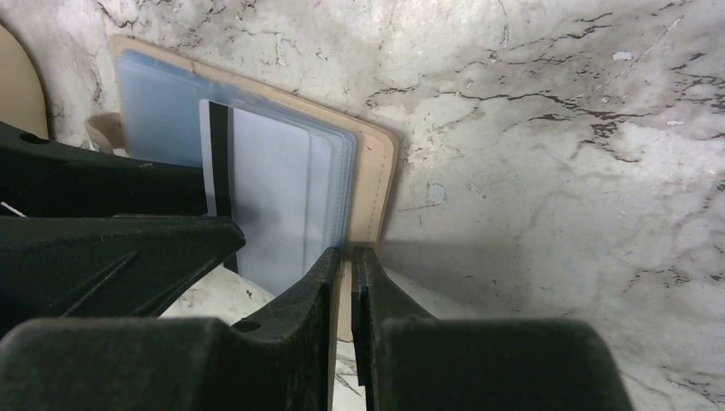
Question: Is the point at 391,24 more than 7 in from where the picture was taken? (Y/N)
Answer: N

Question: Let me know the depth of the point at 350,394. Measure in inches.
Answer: 7.7 in, roughly.

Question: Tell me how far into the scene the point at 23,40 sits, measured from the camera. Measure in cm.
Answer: Around 23.3 cm.

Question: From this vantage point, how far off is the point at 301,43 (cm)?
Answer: Looks like 13.4 cm.

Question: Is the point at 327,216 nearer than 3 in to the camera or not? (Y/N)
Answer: N

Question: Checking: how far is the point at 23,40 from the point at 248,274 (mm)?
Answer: roughly 216 mm

